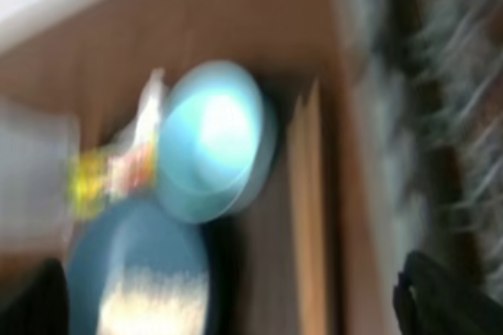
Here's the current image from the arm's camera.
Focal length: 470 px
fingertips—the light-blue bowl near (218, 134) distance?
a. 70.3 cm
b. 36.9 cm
b
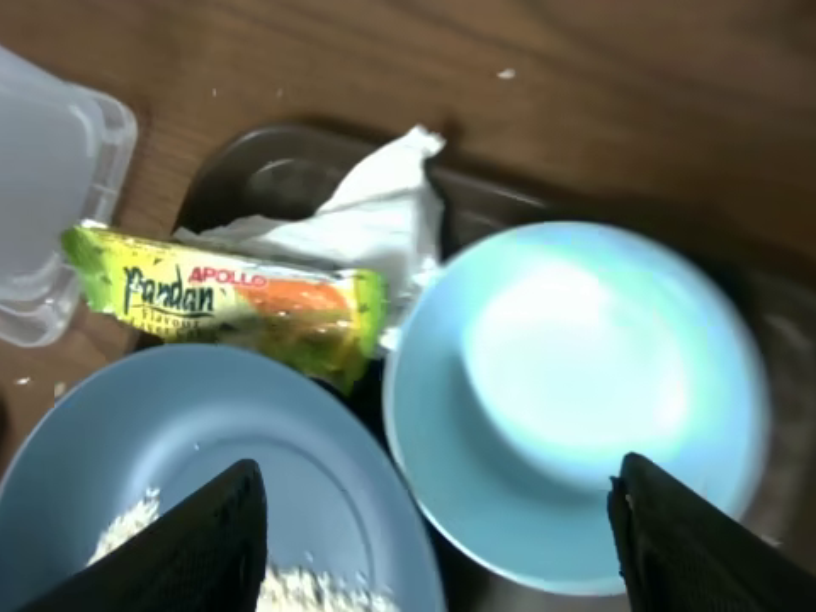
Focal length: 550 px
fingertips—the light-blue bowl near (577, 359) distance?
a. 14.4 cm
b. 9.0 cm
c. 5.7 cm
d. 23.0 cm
a
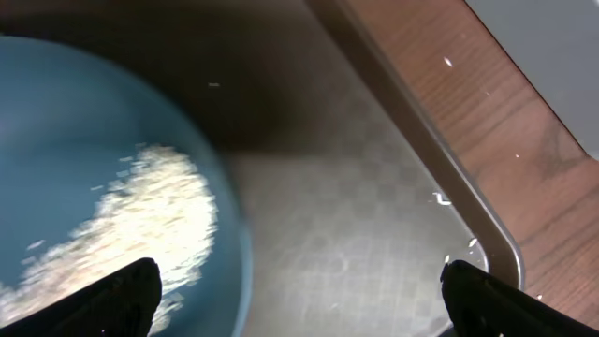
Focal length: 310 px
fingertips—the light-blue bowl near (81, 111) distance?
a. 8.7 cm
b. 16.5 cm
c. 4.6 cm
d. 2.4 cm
b
